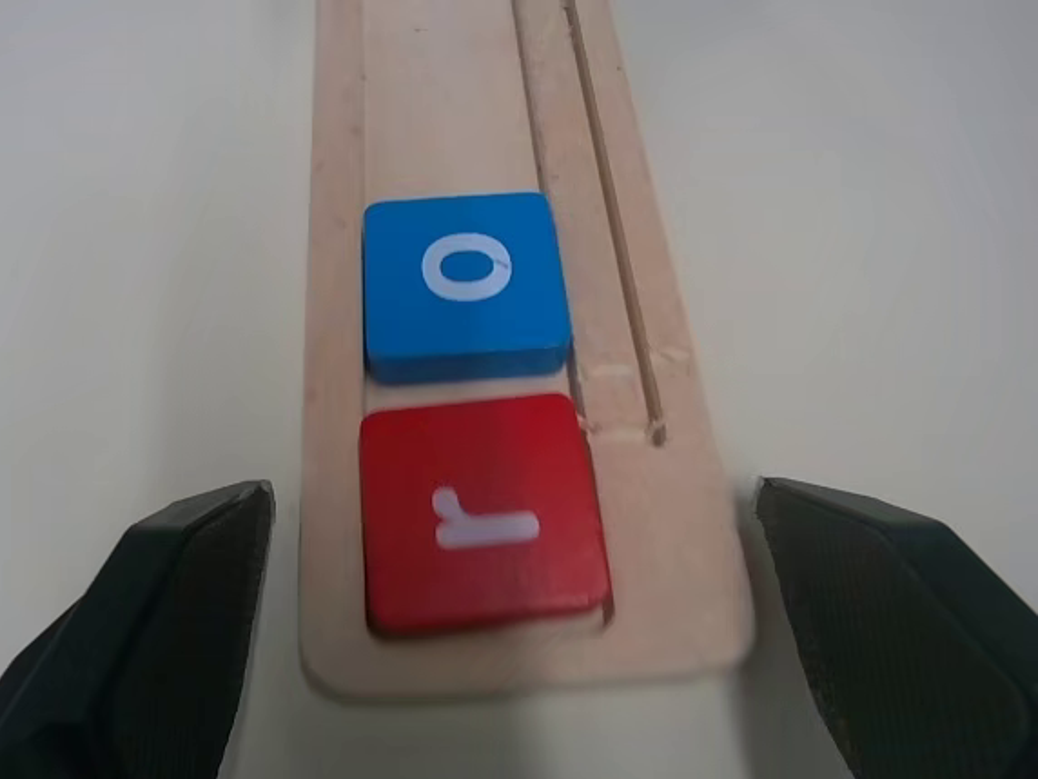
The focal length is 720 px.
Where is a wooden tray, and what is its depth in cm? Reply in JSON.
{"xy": [443, 95], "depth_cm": 14.0}
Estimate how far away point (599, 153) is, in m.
0.13
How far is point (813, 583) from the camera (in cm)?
8.4
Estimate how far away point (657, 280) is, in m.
0.12
